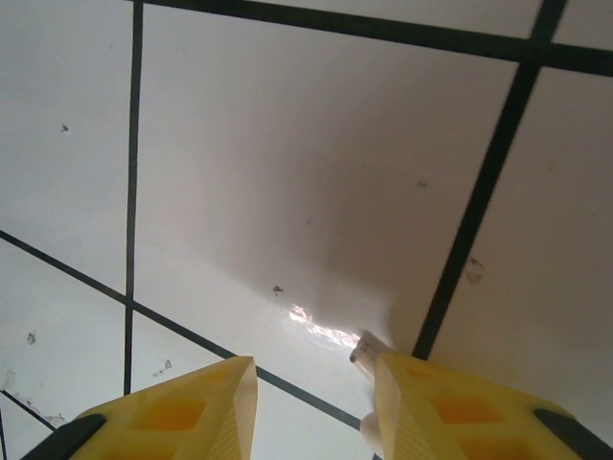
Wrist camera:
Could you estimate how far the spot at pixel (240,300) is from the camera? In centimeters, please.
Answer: 11.6 centimeters or so.
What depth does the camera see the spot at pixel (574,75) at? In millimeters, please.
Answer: The depth is 68 millimeters.
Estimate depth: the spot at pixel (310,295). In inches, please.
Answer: About 4.1 inches.
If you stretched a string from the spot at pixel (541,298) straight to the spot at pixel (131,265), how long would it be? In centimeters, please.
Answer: I'd say 12.4 centimeters.
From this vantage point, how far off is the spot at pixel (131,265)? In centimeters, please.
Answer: The spot at pixel (131,265) sits about 13.3 centimeters away.
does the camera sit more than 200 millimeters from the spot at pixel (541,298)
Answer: no
